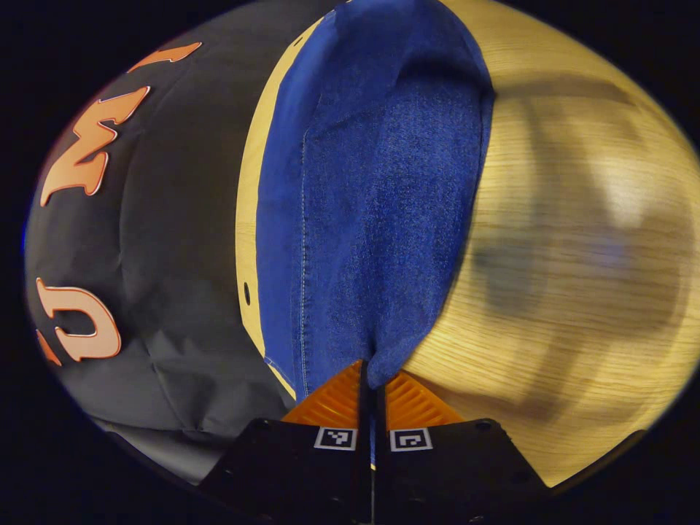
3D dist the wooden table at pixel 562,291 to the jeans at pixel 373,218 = 3.4 inches
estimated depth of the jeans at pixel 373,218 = 4.2 inches
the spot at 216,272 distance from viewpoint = 20.1 inches
